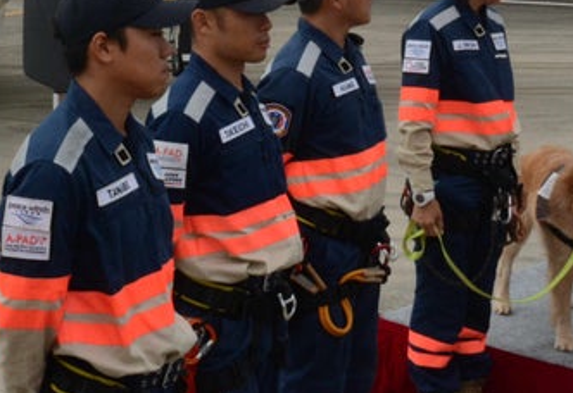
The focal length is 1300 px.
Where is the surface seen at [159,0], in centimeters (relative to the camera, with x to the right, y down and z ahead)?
(-34, -52, 345)

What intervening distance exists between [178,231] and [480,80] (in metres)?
1.95

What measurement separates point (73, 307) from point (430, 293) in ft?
8.28

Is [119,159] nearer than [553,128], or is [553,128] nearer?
[119,159]

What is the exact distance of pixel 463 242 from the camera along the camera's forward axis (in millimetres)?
5489

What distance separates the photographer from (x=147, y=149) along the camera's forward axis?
3.51m

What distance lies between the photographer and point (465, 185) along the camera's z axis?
5506 millimetres

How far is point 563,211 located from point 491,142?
60 centimetres

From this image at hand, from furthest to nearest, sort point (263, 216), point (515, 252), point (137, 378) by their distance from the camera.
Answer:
point (515, 252), point (263, 216), point (137, 378)

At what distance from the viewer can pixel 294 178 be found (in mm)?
4764

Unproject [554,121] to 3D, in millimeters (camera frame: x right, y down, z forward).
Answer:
(2776, -778, 13466)

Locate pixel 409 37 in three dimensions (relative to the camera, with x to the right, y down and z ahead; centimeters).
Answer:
(52, -67, 544)

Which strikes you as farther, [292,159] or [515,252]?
[515,252]

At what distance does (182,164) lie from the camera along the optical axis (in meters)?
3.96

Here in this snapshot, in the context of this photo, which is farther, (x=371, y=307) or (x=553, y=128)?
(x=553, y=128)

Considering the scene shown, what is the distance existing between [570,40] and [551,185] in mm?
14328

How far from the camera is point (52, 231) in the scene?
10.5 ft

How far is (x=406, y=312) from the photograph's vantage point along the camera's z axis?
21.1 ft

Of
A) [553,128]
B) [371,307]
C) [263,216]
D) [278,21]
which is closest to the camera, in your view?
[263,216]

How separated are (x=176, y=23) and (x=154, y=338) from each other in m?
0.84

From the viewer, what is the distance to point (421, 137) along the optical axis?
535 centimetres

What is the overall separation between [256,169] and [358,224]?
82cm

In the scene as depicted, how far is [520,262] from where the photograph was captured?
8.73 meters
